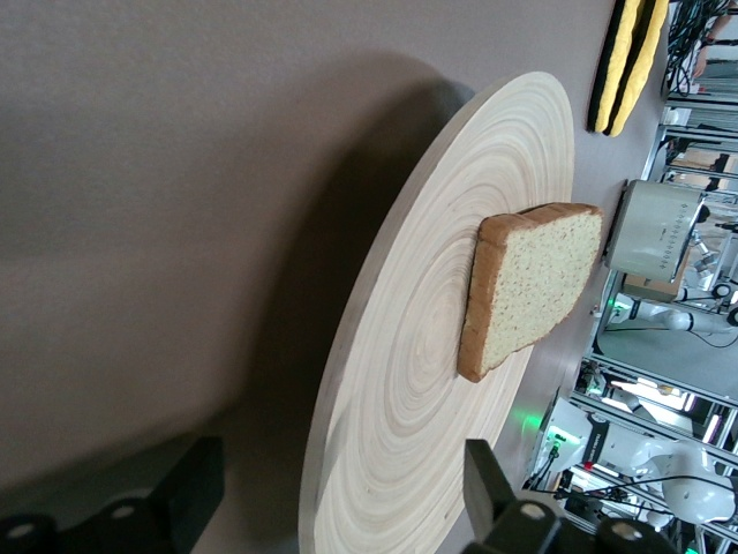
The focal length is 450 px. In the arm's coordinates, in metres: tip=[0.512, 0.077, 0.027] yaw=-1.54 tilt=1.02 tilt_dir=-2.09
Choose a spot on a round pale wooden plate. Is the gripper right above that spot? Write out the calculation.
Round pale wooden plate: pixel (396, 416)
Going straight down, the gripper lands at: (285, 414)
Offset right in the picture: about 0.065 m
Offset up in the picture: about -0.053 m
Picture right, in the arm's axes = (cos(yaw), sin(yaw)) = (cos(-1.54), sin(-1.54)) = (0.031, -1.000)
Picture up, in the arm's axes = (-sin(yaw), cos(yaw)) = (1.000, 0.031)
Move = offset right * picture right + offset up * picture up = 0.065 * (0.031, -1.000) + (-0.053) * (1.000, 0.031) = (-0.051, -0.067) m
Goal = tip + move = (0.512, 0.077) + (-0.051, -0.067) = (0.461, 0.010) m
Length of the move = sqrt((-0.051)^2 + (-0.067)^2) = 0.084 m
Lined up (within 0.02 m)? 0.084 >= 0.02, so no
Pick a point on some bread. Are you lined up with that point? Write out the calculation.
Bread: pixel (536, 254)
Going straight down, the gripper lands at: (285, 414)
Offset right in the picture: about 0.194 m
Offset up in the picture: about -0.002 m
Picture right, in the arm's axes = (cos(yaw), sin(yaw)) = (cos(-1.54), sin(-1.54)) = (0.031, -1.000)
Picture up, in the arm's axes = (-sin(yaw), cos(yaw)) = (1.000, 0.031)
Move = offset right * picture right + offset up * picture up = 0.194 * (0.031, -1.000) + (-0.002) * (1.000, 0.031) = (0.004, -0.194) m
Goal = tip + move = (0.512, 0.077) + (0.004, -0.194) = (0.516, -0.117) m
Length of the move = sqrt(0.004^2 + (-0.194)^2) = 0.194 m
Lined up (within 0.02 m)? 0.194 >= 0.02, so no
